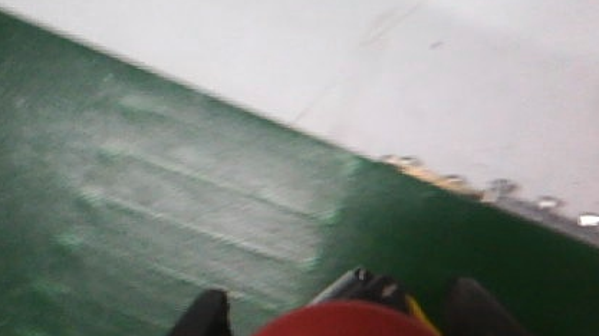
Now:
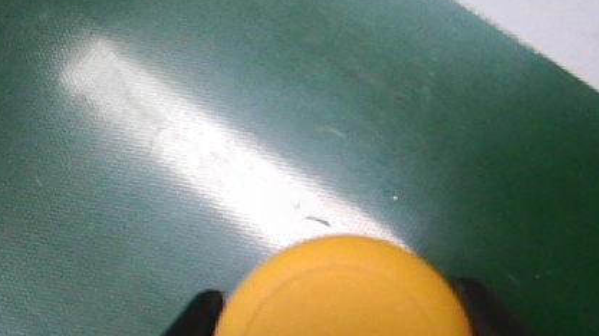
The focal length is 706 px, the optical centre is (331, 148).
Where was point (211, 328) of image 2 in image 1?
on the gripper
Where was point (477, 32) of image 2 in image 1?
[203, 102]
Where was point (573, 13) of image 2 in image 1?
[338, 28]
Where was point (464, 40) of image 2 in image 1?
[194, 112]
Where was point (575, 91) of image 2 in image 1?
[290, 134]
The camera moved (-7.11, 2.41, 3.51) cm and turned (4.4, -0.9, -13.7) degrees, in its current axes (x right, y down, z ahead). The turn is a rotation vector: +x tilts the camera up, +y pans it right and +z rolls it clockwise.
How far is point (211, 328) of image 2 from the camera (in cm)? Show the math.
In image 1: it moves with the camera, so can't triangulate
Depth ≈ 10.0 cm
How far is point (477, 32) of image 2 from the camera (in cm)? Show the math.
In image 1: (203, 102)
Lens distortion: small
Without the rotation = (203, 102) rotated by (-4.4, 0.9, 13.7) degrees = (223, 128)
Disparity in x = 223 - 477 = -254 px
Pixels from centre = 223 - 331 = -108 px
Depth = (focal length · move right - pixels from centre · move ahead) / disparity = (706 · (-7.11) - (-108) · 3.51) / (-254) = (-5019.66 - (-379.08)) / (-254) = -4640.58 / (-254) = 18.3 cm
